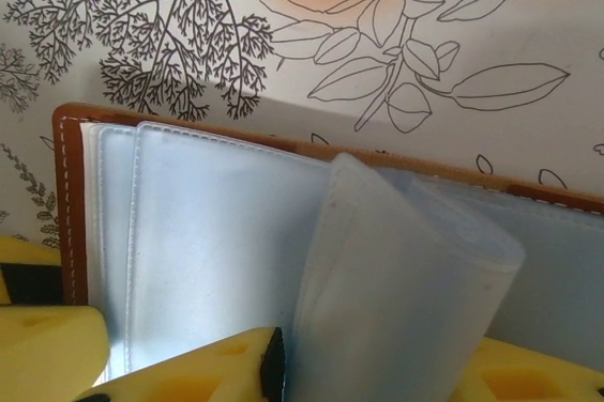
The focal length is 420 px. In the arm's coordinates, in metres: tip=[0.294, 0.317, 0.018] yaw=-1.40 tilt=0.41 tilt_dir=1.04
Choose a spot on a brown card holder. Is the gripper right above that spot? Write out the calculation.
Brown card holder: at (70, 116)
Spot straight below the gripper: (351, 344)
Offset right in the picture: about -0.062 m
Offset up in the picture: about 0.051 m
Picture right, in the arm's axes = (cos(yaw), sin(yaw)) = (cos(-1.40), sin(-1.40)) = (0.170, -0.985)
Picture up, in the arm's axes = (-sin(yaw), cos(yaw)) = (0.985, 0.170)
Move = offset right * picture right + offset up * picture up = -0.062 * (0.170, -0.985) + 0.051 * (0.985, 0.170) = (0.040, 0.070) m
Goal = tip + move = (0.294, 0.317) + (0.040, 0.070) = (0.334, 0.387) m
Distance to move = sqrt(0.040^2 + 0.070^2) = 0.081 m
Lined up (within 0.02 m)? 0.081 >= 0.02, so no
